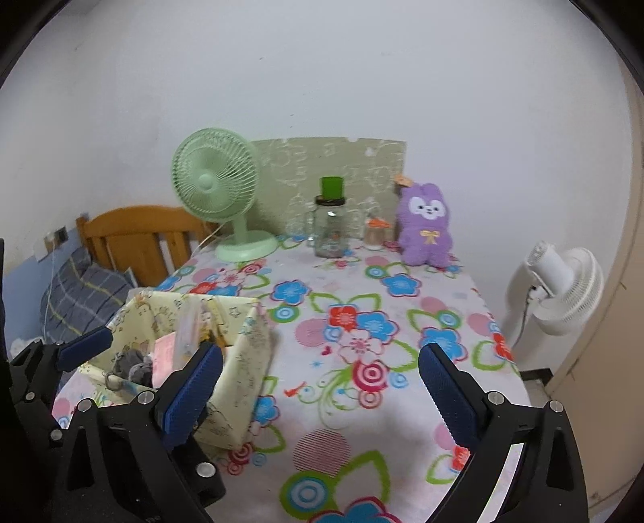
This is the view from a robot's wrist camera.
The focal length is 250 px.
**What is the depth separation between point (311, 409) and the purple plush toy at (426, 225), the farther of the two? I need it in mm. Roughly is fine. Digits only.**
269

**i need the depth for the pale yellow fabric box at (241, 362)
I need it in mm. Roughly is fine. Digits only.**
216

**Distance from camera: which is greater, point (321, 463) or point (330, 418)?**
point (330, 418)

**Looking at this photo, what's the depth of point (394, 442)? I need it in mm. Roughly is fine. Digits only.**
213

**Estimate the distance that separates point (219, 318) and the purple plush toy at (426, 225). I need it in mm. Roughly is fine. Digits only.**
471

